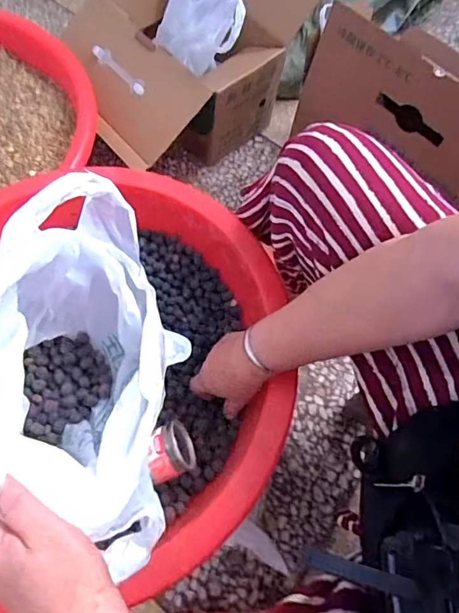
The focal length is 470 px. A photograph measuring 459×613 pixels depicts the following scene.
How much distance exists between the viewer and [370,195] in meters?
0.42

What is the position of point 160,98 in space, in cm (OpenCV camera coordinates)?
(-13.1, -39.9, 85.0)

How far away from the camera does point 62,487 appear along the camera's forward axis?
34.2 centimetres

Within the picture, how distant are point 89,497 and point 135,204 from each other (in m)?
0.43

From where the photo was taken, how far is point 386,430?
485 mm

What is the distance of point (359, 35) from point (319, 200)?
0.38 m

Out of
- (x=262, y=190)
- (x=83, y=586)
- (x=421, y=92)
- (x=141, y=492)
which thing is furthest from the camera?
(x=421, y=92)

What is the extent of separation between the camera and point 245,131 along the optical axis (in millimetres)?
1003

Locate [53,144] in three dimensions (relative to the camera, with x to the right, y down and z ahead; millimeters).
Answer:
(-316, -293, 801)

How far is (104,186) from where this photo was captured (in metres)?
0.44

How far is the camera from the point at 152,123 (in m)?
0.85

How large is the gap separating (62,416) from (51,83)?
0.65 m

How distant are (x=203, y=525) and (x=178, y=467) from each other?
70 mm

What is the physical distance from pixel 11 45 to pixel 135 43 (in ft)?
0.86

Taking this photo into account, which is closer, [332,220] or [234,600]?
[332,220]

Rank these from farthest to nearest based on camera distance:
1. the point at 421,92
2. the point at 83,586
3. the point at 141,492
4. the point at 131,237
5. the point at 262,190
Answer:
1. the point at 421,92
2. the point at 262,190
3. the point at 131,237
4. the point at 141,492
5. the point at 83,586

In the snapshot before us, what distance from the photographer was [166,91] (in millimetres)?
848

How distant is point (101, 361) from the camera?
59.4cm

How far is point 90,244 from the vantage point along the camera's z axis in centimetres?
46.7

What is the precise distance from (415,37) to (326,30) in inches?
5.50

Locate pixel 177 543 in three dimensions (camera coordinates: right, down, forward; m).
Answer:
(-0.052, 0.220, 0.492)

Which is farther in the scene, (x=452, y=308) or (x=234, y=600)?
(x=234, y=600)

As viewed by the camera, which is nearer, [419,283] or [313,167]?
[419,283]
